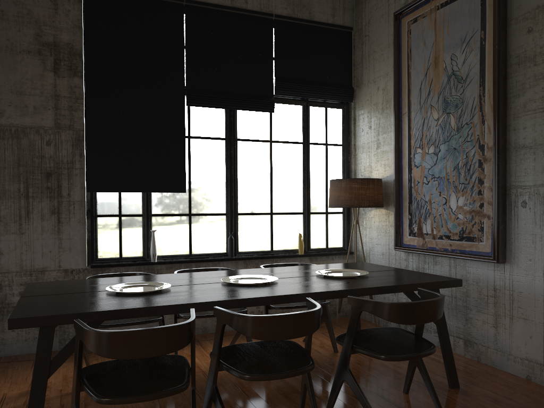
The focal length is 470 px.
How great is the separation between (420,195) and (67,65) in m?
4.53

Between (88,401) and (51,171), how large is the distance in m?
2.78

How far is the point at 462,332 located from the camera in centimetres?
528

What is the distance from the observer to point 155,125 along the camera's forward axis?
6.03 meters

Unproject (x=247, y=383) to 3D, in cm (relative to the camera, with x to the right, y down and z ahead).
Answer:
(-23, 157, 449)

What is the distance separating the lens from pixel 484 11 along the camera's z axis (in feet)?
16.0

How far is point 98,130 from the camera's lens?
576 centimetres

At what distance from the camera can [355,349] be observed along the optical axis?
3645 mm

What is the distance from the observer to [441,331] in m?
4.35

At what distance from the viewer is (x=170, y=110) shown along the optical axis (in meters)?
6.10

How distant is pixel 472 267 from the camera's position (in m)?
5.15

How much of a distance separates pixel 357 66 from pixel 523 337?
4.44 m

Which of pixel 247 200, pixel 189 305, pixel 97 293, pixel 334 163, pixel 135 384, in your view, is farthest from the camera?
pixel 334 163

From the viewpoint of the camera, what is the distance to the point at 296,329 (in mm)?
3087

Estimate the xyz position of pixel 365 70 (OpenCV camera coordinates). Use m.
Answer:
(1.38, -2.18, 6.92)

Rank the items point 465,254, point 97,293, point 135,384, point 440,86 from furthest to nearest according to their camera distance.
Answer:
point 440,86
point 465,254
point 97,293
point 135,384

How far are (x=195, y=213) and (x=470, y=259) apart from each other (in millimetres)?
3451

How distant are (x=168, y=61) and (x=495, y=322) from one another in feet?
16.2

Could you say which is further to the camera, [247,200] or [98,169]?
[247,200]

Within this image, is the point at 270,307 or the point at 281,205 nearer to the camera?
the point at 270,307

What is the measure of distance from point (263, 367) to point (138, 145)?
3.72 meters

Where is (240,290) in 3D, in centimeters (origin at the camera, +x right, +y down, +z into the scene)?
(-26, 58, 387)

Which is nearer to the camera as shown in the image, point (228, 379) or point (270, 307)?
point (228, 379)
